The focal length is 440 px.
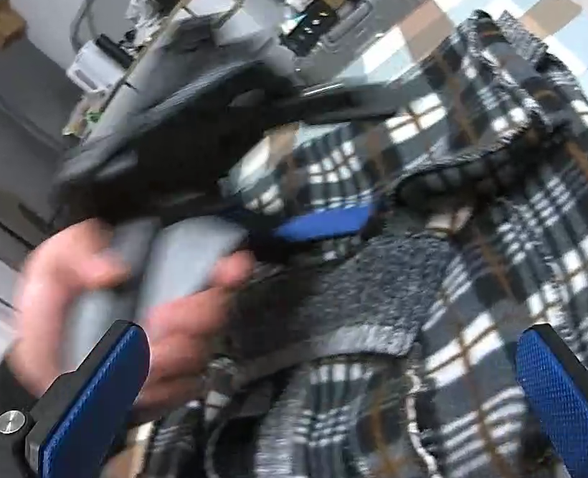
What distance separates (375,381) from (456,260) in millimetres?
87

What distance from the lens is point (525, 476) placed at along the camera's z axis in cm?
14.8

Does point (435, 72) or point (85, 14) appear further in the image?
point (85, 14)

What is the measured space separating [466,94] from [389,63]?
26.5 centimetres

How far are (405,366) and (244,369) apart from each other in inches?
6.12

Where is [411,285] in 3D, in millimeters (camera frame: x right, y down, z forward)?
(69, 28, 256)

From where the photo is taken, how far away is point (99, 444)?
8.3 cm

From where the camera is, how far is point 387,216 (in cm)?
26.6

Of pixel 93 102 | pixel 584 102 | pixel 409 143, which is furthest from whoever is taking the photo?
pixel 93 102

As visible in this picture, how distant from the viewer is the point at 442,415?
0.616ft

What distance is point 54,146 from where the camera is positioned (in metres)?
1.852

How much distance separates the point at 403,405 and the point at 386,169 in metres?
0.186

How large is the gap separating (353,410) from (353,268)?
0.092 metres

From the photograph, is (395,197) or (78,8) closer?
(395,197)

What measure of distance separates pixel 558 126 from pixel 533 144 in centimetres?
2.2

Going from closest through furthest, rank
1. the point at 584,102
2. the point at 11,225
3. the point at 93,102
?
the point at 584,102 → the point at 93,102 → the point at 11,225

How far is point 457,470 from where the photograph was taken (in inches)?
6.55

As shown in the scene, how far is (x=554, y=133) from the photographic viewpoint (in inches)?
8.78

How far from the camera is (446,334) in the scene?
23.3 cm

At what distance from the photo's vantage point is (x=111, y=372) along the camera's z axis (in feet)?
0.300

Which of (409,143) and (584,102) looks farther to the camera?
(409,143)

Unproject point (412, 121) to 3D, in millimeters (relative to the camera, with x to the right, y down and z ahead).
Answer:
(91, -90, 324)

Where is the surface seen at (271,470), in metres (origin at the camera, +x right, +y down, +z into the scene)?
(-0.017, 0.145, 0.250)
